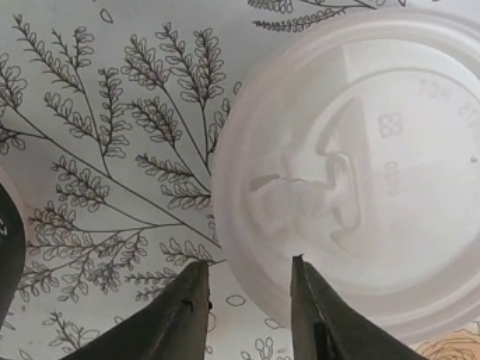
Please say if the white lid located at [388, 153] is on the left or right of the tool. right
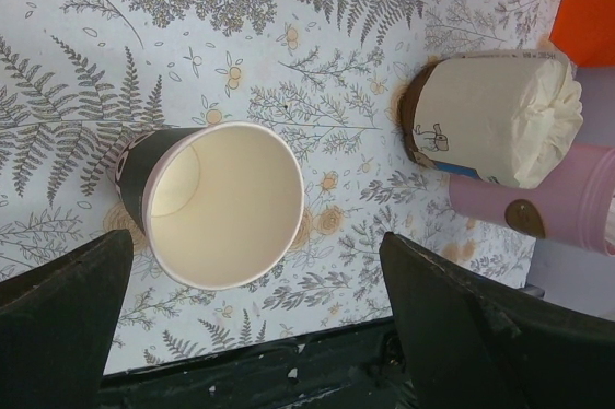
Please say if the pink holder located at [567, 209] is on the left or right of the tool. right
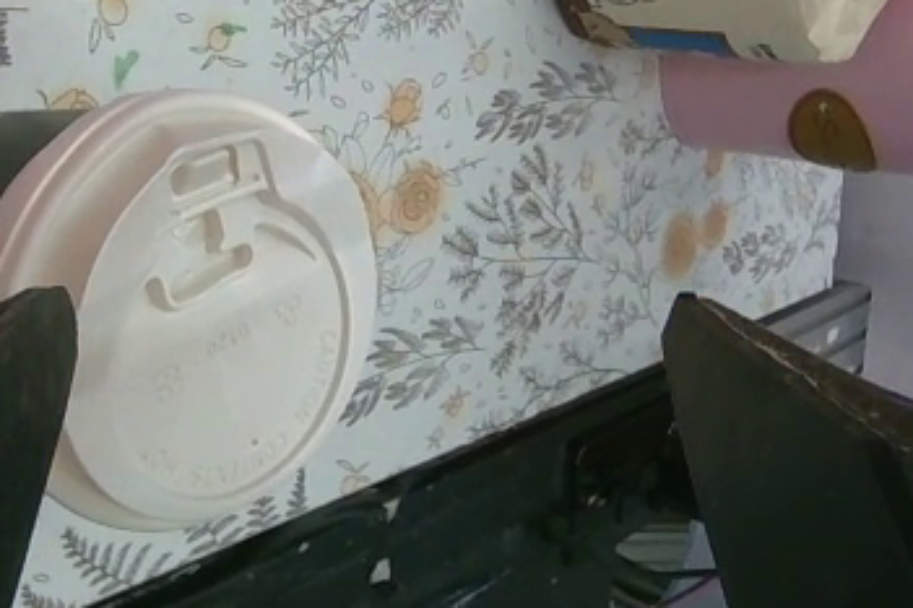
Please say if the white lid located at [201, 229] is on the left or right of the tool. left
